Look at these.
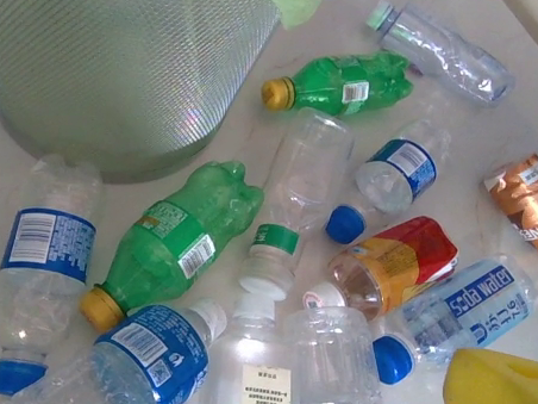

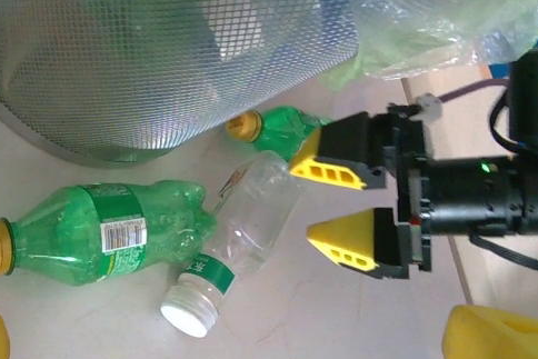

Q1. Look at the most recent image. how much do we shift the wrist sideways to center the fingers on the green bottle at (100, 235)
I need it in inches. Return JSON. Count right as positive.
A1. {"right_in": -2.8}

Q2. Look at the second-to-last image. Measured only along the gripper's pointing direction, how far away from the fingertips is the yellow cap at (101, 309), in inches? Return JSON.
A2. {"result_in": 6.8}

